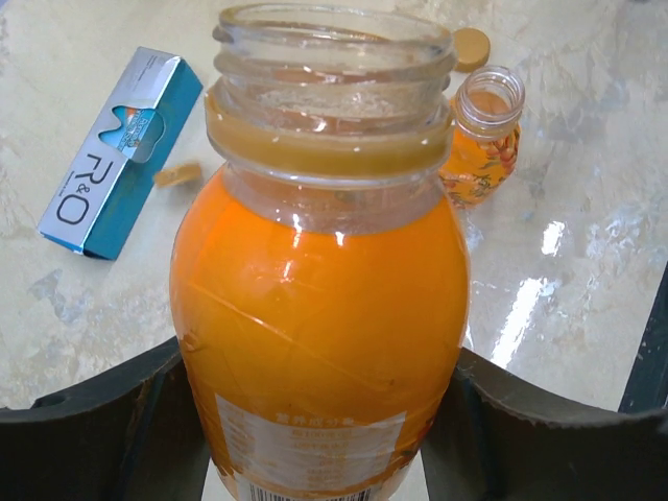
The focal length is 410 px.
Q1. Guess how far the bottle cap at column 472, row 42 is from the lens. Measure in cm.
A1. around 36.1 centimetres

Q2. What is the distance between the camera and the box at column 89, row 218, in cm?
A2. around 32.3 centimetres

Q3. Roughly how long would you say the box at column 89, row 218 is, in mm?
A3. around 187 millimetres

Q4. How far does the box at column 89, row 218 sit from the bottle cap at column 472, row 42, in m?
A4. around 0.360 metres

